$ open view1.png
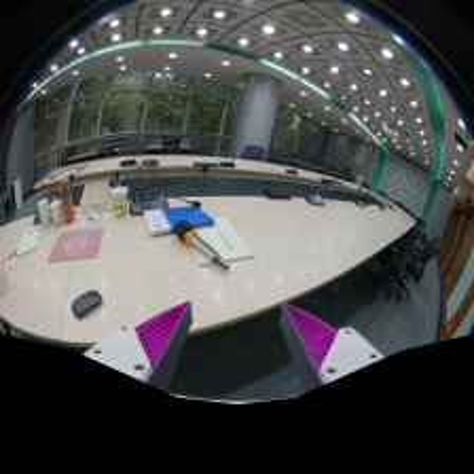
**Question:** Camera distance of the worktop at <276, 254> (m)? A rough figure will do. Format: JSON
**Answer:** {"result_m": 0.7}

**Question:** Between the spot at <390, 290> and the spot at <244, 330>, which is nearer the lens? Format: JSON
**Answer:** {"result": "spot at <244, 330>"}

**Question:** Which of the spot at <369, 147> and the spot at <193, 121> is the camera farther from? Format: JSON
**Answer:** {"result": "spot at <369, 147>"}

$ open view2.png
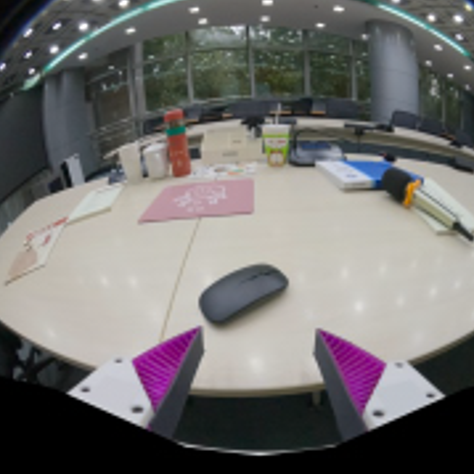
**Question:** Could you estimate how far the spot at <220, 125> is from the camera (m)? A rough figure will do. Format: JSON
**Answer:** {"result_m": 2.1}

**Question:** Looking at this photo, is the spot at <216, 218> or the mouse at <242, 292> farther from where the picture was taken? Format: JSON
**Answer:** {"result": "spot at <216, 218>"}

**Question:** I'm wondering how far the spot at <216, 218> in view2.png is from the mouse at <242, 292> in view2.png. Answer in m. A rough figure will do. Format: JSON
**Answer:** {"result_m": 0.2}

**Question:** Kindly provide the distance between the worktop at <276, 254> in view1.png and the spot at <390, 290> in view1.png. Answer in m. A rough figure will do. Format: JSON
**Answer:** {"result_m": 2.2}

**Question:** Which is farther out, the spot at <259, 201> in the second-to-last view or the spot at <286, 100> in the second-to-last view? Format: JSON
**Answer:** {"result": "spot at <286, 100> in the second-to-last view"}

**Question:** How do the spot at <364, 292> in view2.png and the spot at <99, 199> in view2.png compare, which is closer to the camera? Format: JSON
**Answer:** {"result": "spot at <364, 292> in view2.png"}

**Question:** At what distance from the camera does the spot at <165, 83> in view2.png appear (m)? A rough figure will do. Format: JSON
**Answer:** {"result_m": 4.3}

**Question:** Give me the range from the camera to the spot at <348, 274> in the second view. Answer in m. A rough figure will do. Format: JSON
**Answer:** {"result_m": 0.3}

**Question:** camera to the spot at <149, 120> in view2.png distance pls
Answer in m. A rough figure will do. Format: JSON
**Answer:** {"result_m": 3.9}

